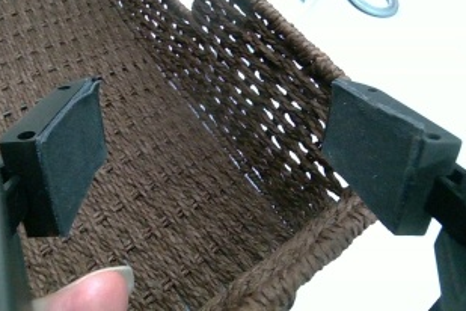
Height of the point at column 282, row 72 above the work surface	0.098 meters
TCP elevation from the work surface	0.128 meters
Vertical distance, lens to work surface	0.215 meters
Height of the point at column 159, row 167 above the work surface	0.000 meters
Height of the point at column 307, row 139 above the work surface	0.079 meters
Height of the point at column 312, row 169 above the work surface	0.066 meters
